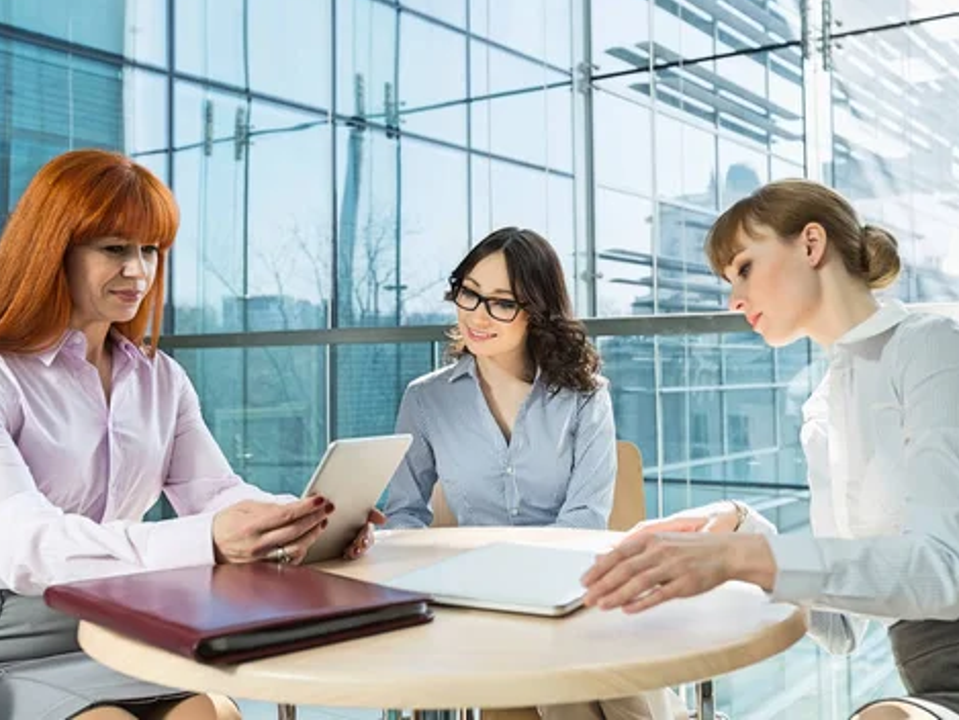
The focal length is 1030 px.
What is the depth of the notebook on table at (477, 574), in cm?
131.2
